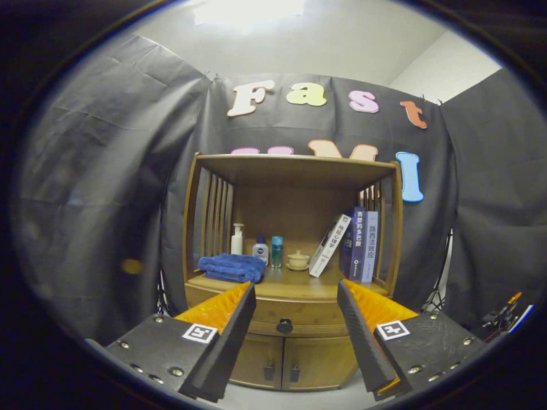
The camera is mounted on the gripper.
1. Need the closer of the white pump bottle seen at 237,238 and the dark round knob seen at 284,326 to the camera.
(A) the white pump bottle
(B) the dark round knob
B
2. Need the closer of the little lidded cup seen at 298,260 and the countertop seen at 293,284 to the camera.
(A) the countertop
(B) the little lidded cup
A
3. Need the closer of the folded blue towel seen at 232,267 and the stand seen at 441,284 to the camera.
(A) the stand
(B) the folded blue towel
B
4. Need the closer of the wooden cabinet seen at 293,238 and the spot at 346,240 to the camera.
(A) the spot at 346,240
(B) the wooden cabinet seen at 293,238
A
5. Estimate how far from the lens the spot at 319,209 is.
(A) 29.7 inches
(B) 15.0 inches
A
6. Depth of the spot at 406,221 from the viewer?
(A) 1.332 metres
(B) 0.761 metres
B
